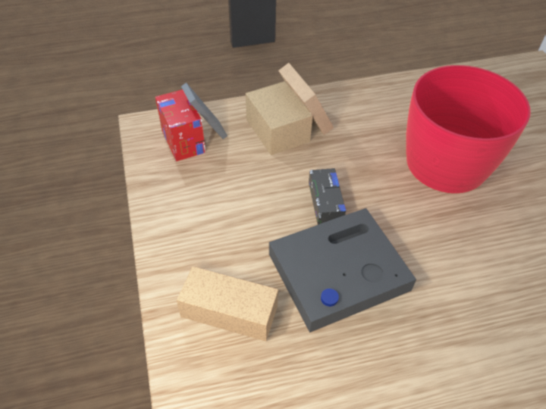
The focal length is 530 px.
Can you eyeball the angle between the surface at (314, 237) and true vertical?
90 deg
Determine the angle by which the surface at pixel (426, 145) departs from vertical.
5 deg
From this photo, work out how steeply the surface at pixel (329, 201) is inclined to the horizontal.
0 deg
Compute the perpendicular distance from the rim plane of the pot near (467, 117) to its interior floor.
15.5 centimeters
